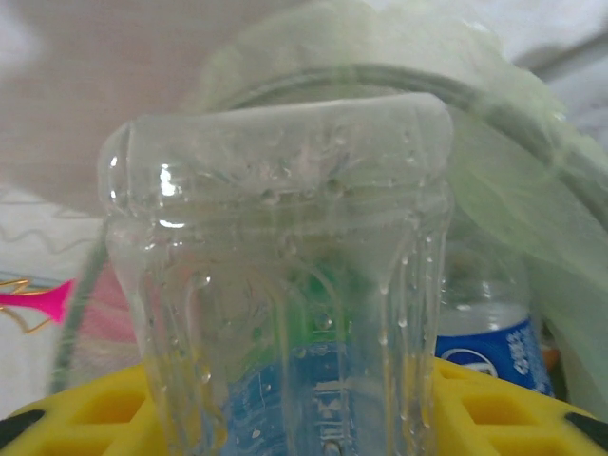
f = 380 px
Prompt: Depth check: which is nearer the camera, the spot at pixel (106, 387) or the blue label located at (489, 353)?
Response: the spot at pixel (106, 387)

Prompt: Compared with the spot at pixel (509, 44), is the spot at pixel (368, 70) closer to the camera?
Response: yes

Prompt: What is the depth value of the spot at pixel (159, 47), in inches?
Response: about 11.8 inches

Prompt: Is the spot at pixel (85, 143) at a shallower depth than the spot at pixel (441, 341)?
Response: no

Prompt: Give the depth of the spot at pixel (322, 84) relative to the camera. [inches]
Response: about 6.0 inches

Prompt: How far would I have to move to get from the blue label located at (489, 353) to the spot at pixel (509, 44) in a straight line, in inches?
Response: about 12.7 inches

